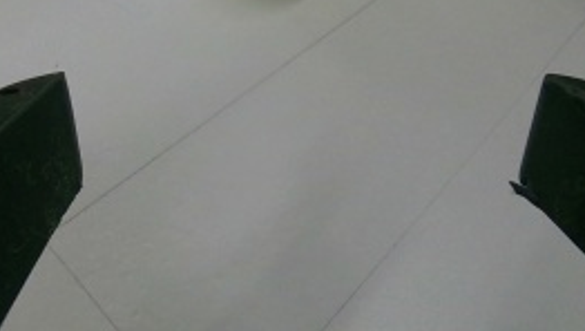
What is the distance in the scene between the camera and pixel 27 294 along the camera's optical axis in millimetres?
158

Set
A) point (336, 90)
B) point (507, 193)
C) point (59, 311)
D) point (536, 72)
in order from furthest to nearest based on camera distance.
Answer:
point (536, 72) > point (336, 90) > point (507, 193) > point (59, 311)

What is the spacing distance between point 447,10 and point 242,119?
140mm

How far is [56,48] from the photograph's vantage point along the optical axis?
22.1 centimetres

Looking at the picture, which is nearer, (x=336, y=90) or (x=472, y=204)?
(x=472, y=204)

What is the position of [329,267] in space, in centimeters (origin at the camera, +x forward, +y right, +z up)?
(17.6, 1.3, -3.6)

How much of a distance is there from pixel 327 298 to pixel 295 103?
88 millimetres

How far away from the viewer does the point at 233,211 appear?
18.4cm

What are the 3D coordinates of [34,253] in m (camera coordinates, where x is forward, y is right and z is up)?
(0.079, -0.043, -0.015)

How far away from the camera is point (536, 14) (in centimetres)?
27.4

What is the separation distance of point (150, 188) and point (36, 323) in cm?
5.9

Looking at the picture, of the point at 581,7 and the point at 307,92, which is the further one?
the point at 581,7

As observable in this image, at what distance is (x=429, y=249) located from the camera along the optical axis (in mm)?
184

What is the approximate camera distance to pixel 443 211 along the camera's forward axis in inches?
7.66

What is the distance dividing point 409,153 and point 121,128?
0.400 feet

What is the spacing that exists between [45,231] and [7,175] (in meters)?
0.01

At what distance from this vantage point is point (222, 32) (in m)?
0.24

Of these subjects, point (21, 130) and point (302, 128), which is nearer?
point (21, 130)

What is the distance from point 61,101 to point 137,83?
13.4cm

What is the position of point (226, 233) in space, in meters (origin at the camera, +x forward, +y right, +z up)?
(0.178, -0.024, -0.025)

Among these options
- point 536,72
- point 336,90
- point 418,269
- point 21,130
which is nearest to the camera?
point 21,130

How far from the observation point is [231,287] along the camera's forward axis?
0.550 feet

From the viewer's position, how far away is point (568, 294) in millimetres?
180
